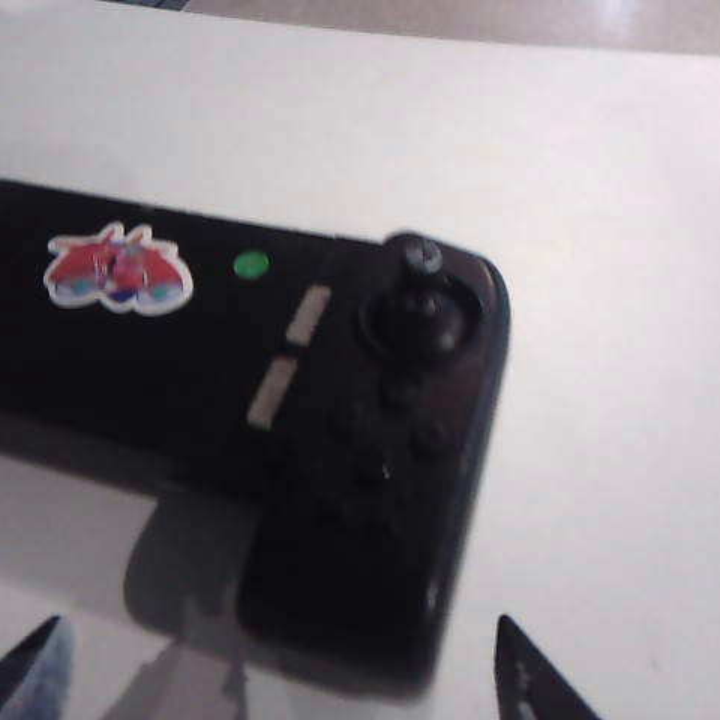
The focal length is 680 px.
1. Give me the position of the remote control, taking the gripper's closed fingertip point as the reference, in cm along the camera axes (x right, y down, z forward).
(0.4, -3.5, 6.1)
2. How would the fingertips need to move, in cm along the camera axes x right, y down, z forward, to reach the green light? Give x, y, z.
(-1.6, -6.3, 9.4)
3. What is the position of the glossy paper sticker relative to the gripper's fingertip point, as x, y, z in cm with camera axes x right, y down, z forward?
(-5.0, -6.2, 9.6)
